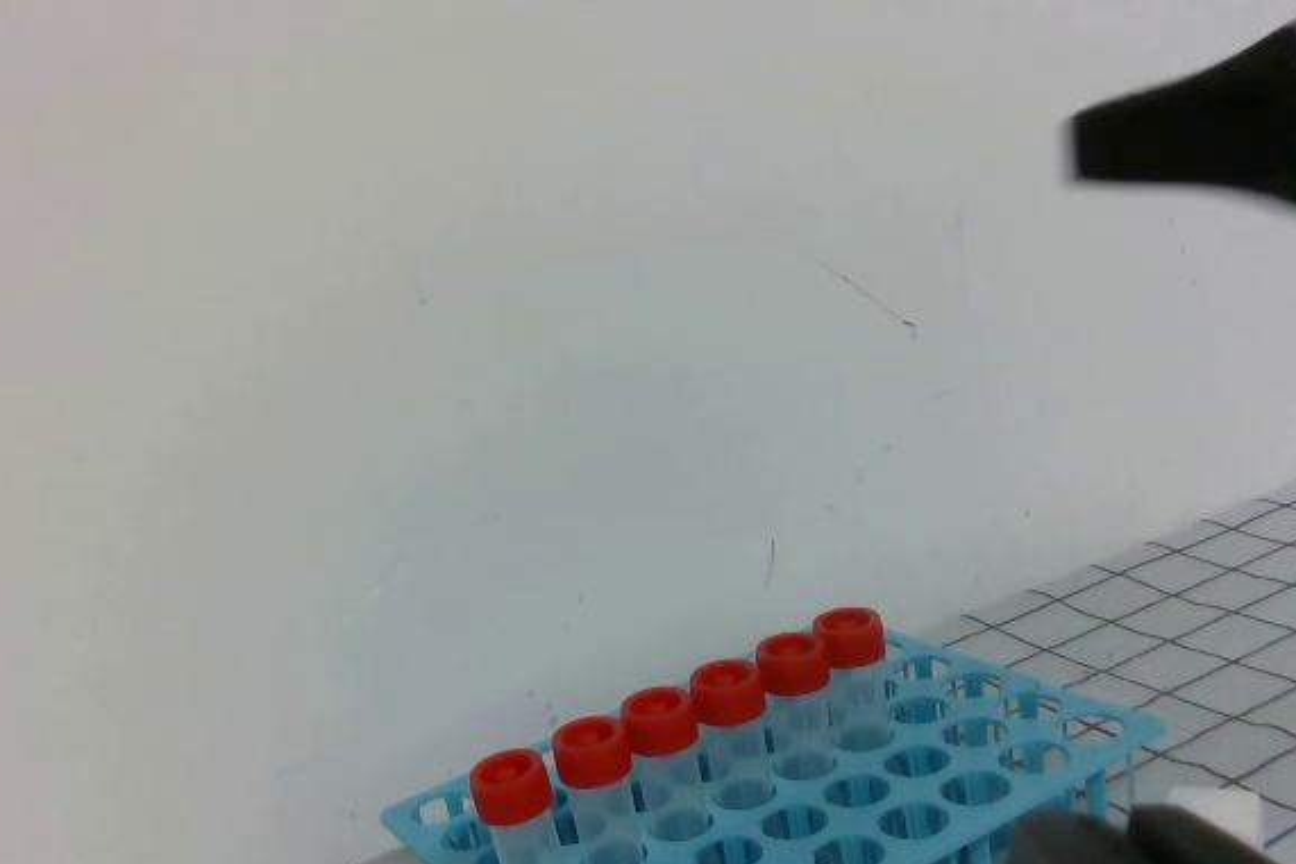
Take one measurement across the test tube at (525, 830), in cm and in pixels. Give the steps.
True span ≈ 2.4 cm
Edge pixels: (492, 840), (553, 822)
Apparent span = √((553 − 492)² + (840 − 822)²) = 64 px
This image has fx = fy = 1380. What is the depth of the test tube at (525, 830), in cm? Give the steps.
Depth = focal length × true span ÷ apparent span = 1380 × 2.4 ÷ 64 = 51.8 cm
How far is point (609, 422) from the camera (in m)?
0.695
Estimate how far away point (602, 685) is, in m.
0.730
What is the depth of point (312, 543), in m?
0.642
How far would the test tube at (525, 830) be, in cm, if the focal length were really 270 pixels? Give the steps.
Depth = focal length × true span ÷ apparent span = 270 × 2.4 ÷ 64 = 10.1 cm
